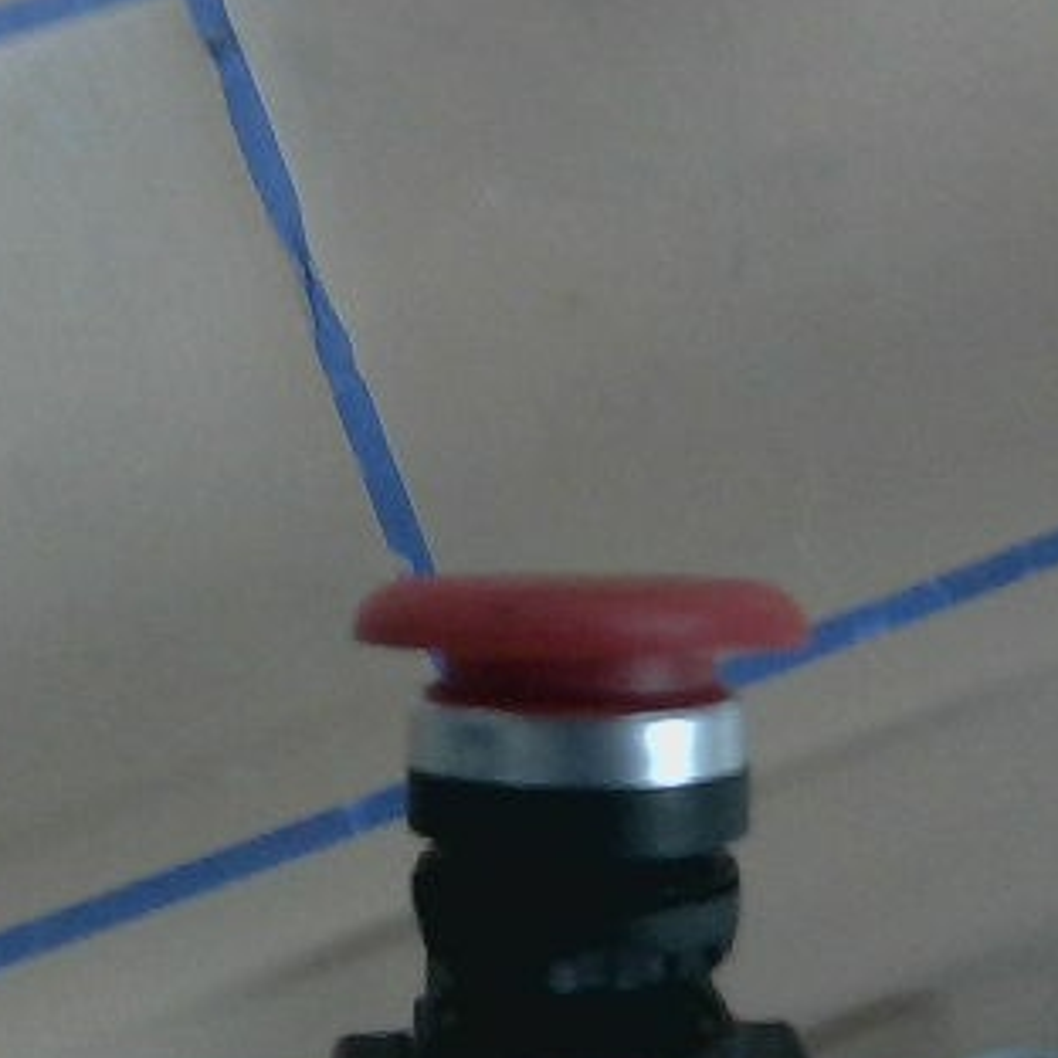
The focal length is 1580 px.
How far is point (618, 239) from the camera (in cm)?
43.8
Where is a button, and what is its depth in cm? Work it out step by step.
Location: (578, 639)
Endpoints: (367, 645), (798, 645)
Size in pixels = 798 - 367 = 431 px
Actual size ≈ 3.9 cm
Depth = focal length * actual size / size in pixels = 1580 * 3.9 / 431 = 14.3 cm
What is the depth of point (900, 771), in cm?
44.3
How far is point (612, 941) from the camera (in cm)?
13.6
